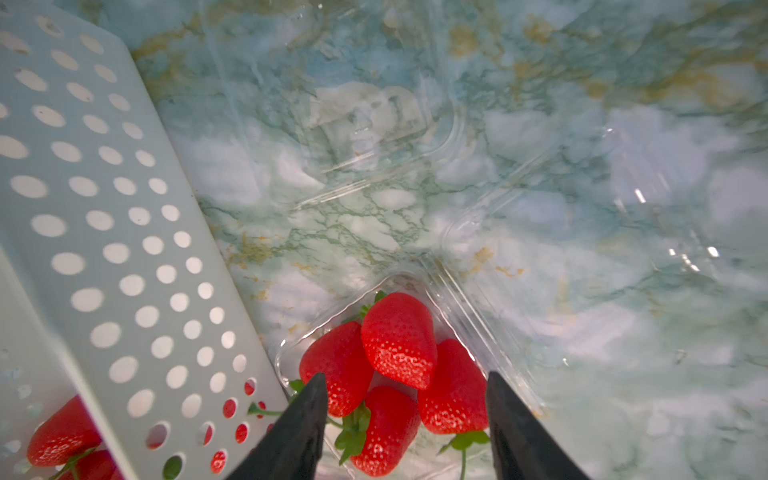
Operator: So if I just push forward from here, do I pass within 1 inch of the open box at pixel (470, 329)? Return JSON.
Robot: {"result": false}
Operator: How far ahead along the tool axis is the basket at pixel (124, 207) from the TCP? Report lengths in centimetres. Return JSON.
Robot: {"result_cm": 5.7}
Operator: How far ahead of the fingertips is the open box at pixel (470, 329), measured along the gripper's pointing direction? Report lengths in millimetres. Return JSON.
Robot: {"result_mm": 53}
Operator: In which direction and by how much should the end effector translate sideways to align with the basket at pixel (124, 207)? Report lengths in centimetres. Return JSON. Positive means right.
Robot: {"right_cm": -13.2}
